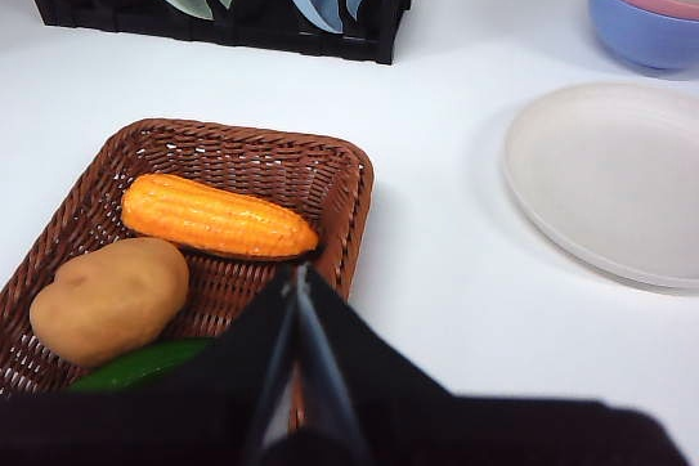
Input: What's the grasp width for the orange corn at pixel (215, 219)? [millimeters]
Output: That'd be about 42 millimeters.
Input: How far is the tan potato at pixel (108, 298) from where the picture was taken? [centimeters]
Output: About 31.5 centimeters.
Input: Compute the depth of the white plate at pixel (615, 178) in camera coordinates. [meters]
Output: The depth is 0.444 meters.
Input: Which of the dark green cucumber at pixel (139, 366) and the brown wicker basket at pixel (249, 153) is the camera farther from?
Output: My answer is the brown wicker basket.
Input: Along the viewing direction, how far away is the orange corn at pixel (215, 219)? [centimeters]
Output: It's 37.3 centimeters away.
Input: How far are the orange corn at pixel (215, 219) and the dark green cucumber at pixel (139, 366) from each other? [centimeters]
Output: I get 9.9 centimeters.
